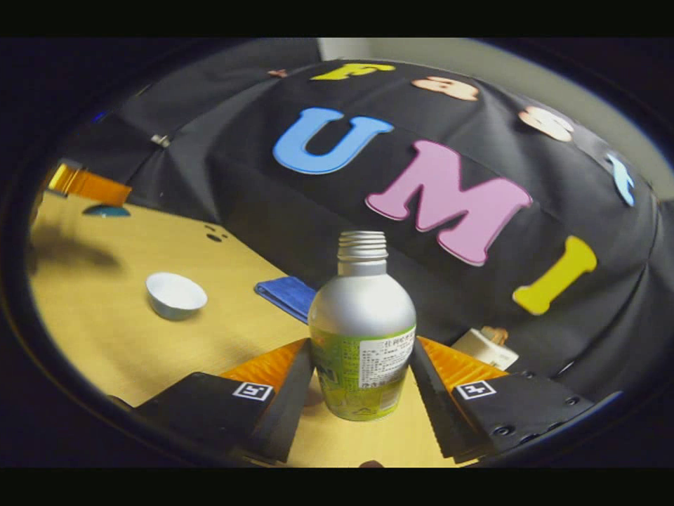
What distance separates the spot at 288,386 from the camera in mm? Roughly is fine.
=> The spot at 288,386 appears at a camera distance of 79 mm.
Figure out whether the spot at 319,359 or the spot at 481,193 is nearer the camera.
=> Between the spot at 481,193 and the spot at 319,359, the one more in the foreground is the spot at 319,359.
The green label seen at 347,371 or the spot at 210,308: which one is nearer the camera?
=> Of the green label seen at 347,371 and the spot at 210,308, the camera is closer to the green label seen at 347,371.
